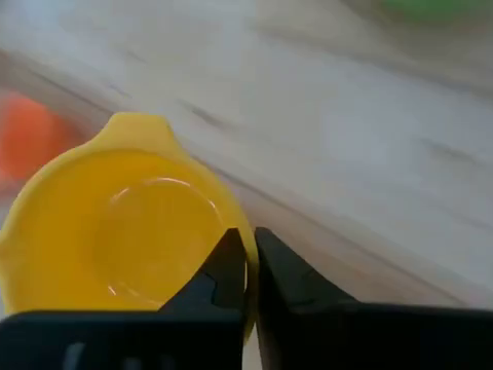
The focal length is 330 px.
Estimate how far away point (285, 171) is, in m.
0.17
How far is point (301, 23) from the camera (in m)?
0.17
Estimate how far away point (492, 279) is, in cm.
12.2
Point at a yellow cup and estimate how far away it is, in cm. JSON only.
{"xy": [120, 217], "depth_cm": 13.0}
